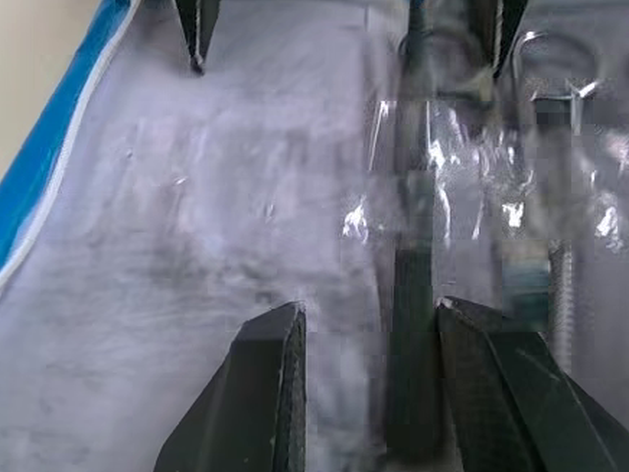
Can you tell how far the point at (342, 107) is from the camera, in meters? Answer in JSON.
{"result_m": 0.135}

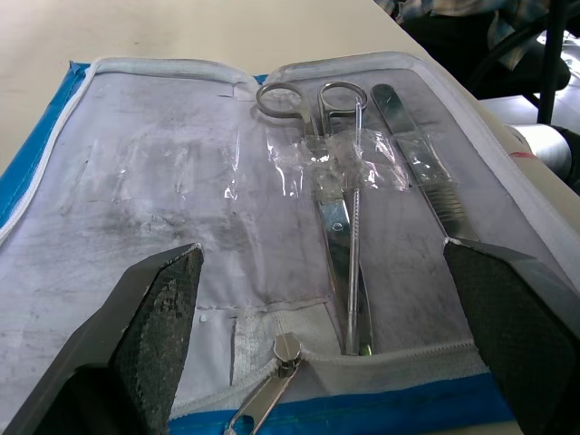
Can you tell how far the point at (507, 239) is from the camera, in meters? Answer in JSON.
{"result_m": 0.110}

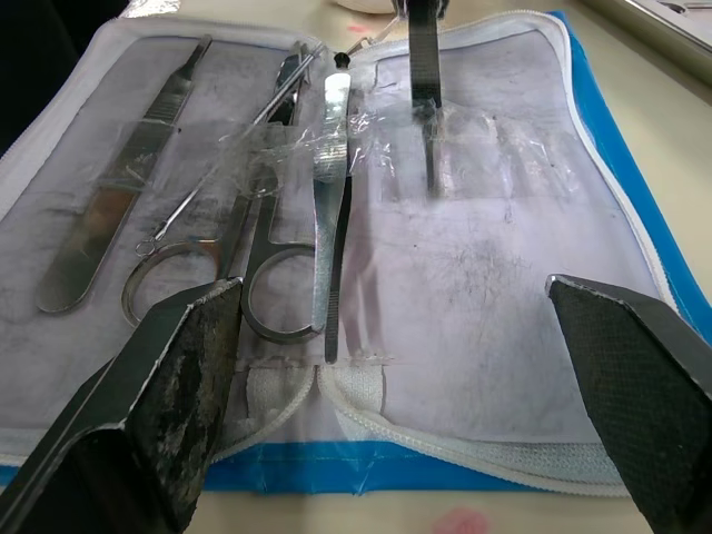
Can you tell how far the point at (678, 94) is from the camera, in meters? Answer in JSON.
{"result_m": 0.174}

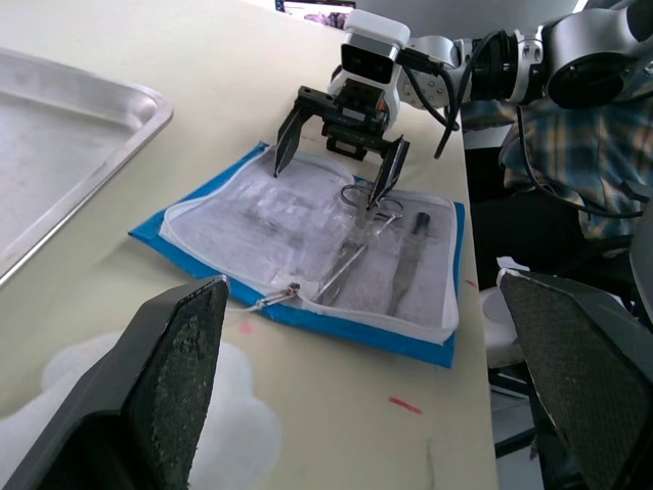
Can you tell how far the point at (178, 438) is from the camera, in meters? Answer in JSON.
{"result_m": 0.070}

